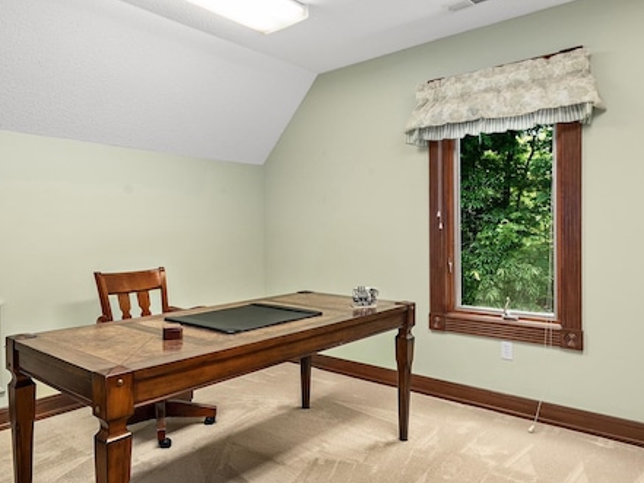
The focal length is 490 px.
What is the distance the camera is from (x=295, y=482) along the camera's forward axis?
2.19 metres

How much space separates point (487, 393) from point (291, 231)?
2.01m

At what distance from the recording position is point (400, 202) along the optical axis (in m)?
3.51

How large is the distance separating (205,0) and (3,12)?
96 cm

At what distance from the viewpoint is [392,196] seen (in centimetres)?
356

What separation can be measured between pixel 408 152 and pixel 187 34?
162cm

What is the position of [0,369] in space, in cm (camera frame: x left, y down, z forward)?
(185, 74, 276)

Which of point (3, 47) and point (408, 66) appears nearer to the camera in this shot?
point (3, 47)

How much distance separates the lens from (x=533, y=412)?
116 inches

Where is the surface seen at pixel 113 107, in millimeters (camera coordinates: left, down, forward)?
(1337, -856, 3130)

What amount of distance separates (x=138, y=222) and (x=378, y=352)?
1.99 m

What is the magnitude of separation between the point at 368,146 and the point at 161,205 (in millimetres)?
1601

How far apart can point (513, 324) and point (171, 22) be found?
2.72m

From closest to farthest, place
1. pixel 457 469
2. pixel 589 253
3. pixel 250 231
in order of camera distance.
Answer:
pixel 457 469 → pixel 589 253 → pixel 250 231

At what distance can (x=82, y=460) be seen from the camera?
2375mm

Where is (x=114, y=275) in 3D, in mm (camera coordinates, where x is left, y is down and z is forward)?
(1244, 202, 2908)

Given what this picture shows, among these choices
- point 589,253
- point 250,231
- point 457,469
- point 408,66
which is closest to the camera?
point 457,469

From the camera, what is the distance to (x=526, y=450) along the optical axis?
254cm

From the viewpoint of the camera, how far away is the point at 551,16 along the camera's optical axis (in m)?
2.88

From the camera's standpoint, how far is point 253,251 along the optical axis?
14.3 ft

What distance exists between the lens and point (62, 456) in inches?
95.2

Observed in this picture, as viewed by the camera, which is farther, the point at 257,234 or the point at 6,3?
the point at 257,234

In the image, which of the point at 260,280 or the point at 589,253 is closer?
the point at 589,253
